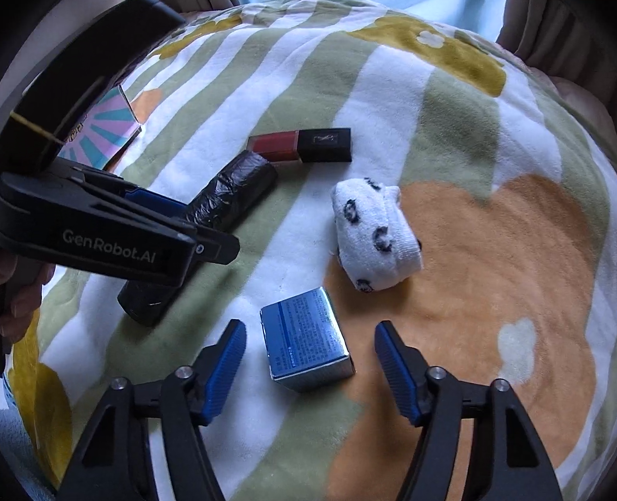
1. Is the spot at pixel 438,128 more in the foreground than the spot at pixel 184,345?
No.
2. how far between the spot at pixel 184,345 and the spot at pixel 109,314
84 millimeters.
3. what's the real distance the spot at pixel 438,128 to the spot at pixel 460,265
114 millimeters.
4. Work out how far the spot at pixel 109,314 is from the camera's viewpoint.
139 millimeters.
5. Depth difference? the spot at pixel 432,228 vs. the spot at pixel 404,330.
22 millimeters.
